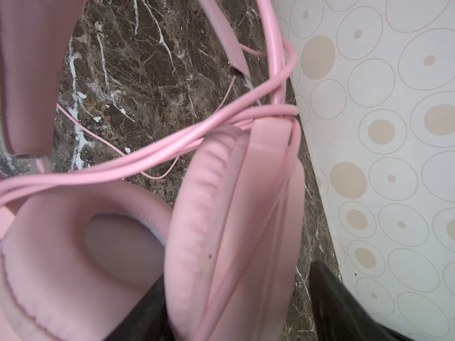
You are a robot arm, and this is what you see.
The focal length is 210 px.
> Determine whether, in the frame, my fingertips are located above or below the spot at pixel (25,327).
In the frame, the fingertips are above the spot at pixel (25,327).
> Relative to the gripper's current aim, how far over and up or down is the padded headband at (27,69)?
Roughly 11.9 centimetres to the left and 7.6 centimetres up.
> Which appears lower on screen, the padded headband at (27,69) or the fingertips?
The fingertips are lower in the camera image.
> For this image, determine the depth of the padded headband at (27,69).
11.2 centimetres from the camera.
